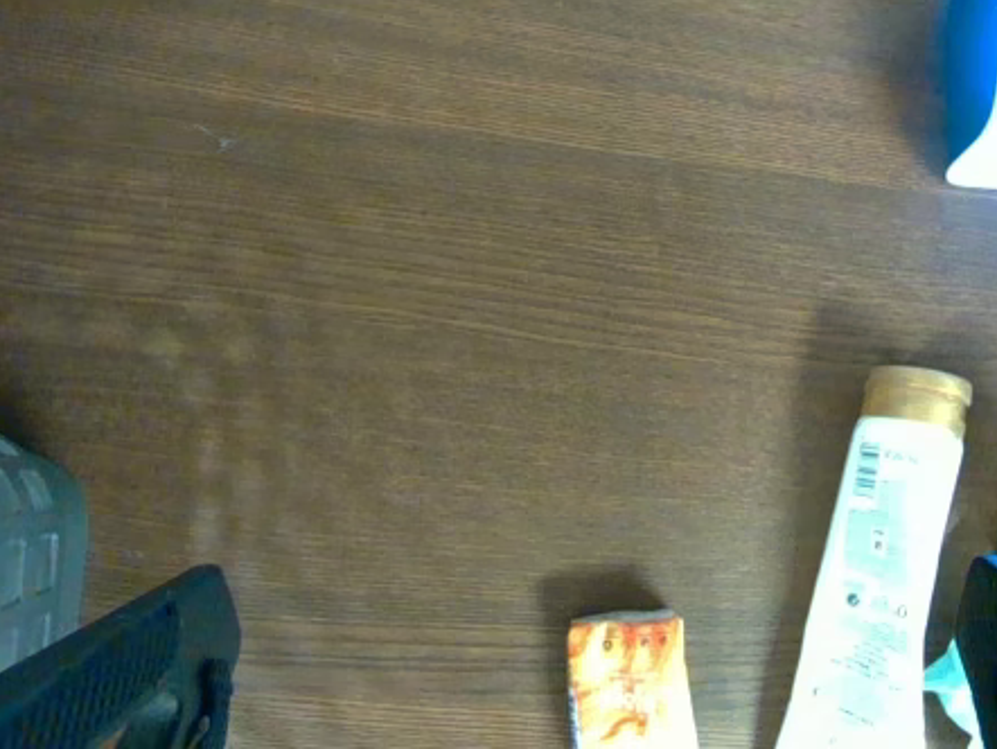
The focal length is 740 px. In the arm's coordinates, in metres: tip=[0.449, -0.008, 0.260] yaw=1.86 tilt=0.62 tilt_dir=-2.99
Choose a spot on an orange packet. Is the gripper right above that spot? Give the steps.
Orange packet: at (632, 714)
Where the gripper would land: (545, 500)
Error right in the image ~ 0.040 m
Error up in the image ~ -0.093 m
Image right, in the arm's axes = (cos(yaw), sin(yaw)) = (cos(1.86), sin(1.86)) = (-0.285, 0.958)
Image up, in the arm's axes = (-sin(yaw), cos(yaw)) = (-0.958, -0.285)
Move = error right * image right + error up * image up = 0.040 * (-0.285, 0.958) + (-0.093) * (-0.958, -0.285) = (0.078, 0.065) m
Target = tip + move = (0.449, -0.008) + (0.078, 0.065) = (0.527, 0.057) m
Distance to move = sqrt(0.078**2 + 0.065**2) = 0.102 m
Lined up (within 0.02 m)? 0.102 >= 0.02, so no
